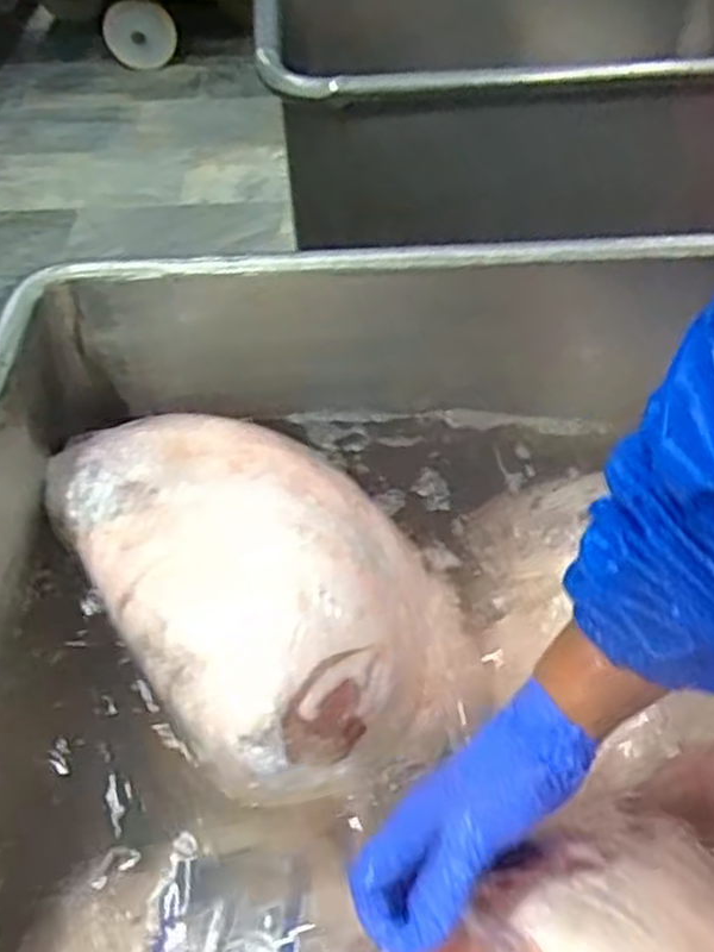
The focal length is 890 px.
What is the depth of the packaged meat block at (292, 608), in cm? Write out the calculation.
Edges: (132, 420), (352, 787)
True size ≈ 26.8 cm
Size in the image = √((352 − 132)² + (787 − 420)²) = 428 px
Distance = focal length × true size ÷ size in the image = 890 × 26.8 ÷ 428 = 55.7 cm
